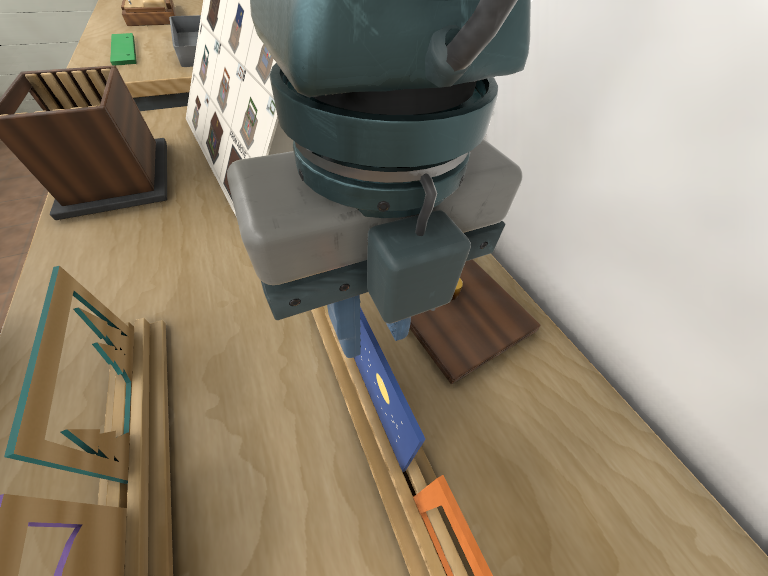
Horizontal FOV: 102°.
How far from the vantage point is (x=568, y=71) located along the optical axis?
29.7 centimetres

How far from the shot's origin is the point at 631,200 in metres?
0.280

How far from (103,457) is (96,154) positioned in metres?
0.415

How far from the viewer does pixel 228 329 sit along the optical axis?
0.360 m

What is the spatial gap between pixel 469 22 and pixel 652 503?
1.282 feet

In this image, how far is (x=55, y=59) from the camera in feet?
6.721

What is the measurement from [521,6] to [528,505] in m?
0.334

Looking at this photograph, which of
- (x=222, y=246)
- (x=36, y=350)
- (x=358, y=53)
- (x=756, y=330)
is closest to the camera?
(x=358, y=53)

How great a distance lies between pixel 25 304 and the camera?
0.368 meters

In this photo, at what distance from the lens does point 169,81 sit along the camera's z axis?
2.283 feet

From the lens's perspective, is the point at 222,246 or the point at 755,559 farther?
the point at 222,246

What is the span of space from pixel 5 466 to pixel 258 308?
0.243 m

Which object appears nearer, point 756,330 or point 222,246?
point 756,330

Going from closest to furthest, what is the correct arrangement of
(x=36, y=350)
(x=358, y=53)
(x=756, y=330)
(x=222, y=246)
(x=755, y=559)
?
(x=358, y=53), (x=36, y=350), (x=756, y=330), (x=755, y=559), (x=222, y=246)

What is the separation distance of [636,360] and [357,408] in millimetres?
291

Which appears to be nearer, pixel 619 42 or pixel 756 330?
pixel 756 330

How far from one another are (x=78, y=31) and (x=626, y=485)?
10.983 feet

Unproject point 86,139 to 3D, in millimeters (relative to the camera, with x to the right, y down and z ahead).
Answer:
(-399, -199, 414)

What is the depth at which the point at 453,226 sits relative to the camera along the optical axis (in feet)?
0.361

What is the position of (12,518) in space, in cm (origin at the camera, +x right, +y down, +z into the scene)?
(-18.9, 11.7, 15.7)

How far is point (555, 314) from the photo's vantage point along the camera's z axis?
1.313 ft

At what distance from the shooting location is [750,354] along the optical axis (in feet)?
0.777

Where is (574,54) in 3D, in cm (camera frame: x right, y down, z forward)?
(17.7, -21.7, 28.7)
